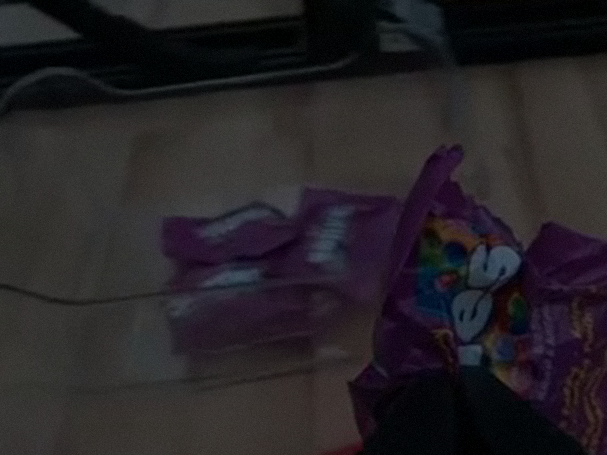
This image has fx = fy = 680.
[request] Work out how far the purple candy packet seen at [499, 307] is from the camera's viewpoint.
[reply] approx. 13.1 cm
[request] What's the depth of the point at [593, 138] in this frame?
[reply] approx. 46.9 cm
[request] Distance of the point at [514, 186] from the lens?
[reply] approx. 44.7 cm
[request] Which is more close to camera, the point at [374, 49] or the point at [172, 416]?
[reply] the point at [172, 416]
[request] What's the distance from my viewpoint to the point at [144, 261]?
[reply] approx. 44.8 cm
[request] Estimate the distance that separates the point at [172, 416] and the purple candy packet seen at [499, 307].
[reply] approx. 27.1 cm
